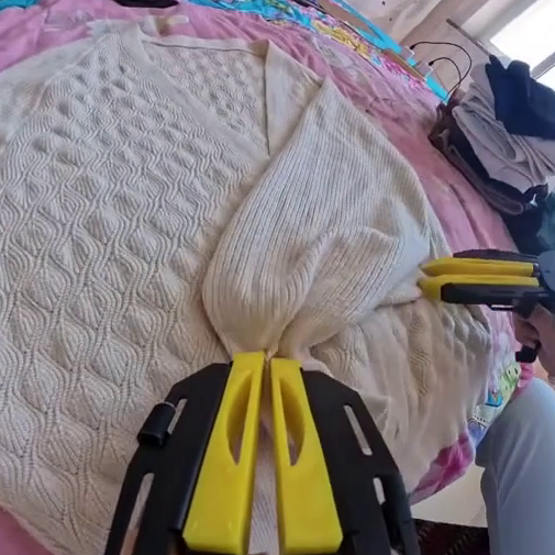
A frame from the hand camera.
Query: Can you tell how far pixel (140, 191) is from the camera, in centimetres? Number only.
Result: 24.5
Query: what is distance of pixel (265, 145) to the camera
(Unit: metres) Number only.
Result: 0.379
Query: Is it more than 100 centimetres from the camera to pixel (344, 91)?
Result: No.
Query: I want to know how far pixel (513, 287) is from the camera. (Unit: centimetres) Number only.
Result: 24.3
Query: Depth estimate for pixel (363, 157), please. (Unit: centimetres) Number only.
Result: 45.1
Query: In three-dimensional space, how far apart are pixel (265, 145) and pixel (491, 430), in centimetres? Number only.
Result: 65.1
